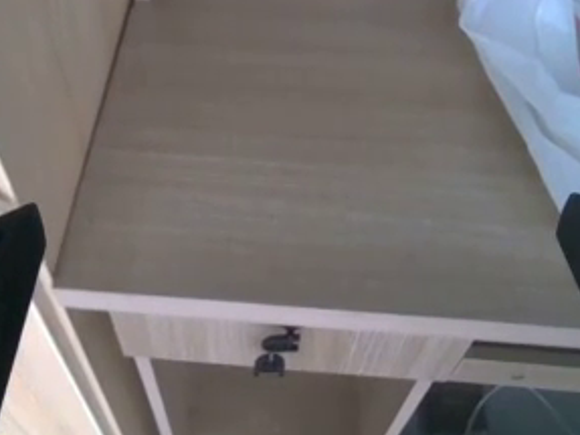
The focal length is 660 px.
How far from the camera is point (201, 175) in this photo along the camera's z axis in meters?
0.54

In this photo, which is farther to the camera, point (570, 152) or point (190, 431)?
point (190, 431)

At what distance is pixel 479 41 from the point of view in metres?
0.55

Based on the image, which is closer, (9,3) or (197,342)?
(9,3)

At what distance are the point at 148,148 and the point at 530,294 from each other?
31.2 centimetres

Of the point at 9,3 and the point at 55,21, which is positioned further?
the point at 55,21

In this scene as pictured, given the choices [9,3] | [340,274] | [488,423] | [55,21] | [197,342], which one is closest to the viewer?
[9,3]

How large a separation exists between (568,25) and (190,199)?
1.212ft

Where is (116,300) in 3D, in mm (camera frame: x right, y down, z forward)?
(-126, 61, 477)

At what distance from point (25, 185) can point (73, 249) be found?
9.0 cm

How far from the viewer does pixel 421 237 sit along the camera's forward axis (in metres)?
0.52

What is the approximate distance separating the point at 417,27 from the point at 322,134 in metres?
0.18

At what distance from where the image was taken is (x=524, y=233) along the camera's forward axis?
532 mm

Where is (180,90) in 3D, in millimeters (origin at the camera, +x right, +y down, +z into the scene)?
(-97, -110, 594)

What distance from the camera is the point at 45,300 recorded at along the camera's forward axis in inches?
18.98

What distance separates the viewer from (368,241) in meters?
0.51

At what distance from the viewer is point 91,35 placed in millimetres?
540

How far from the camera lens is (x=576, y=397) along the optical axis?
121.3 centimetres

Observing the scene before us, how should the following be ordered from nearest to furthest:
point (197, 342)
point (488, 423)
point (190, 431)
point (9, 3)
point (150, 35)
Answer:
point (9, 3), point (197, 342), point (150, 35), point (190, 431), point (488, 423)

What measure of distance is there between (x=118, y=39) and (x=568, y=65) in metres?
0.40

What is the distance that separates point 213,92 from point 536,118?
0.26 metres

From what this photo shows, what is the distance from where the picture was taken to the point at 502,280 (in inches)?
19.85

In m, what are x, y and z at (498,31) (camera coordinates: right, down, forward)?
(0.169, -0.152, 0.583)
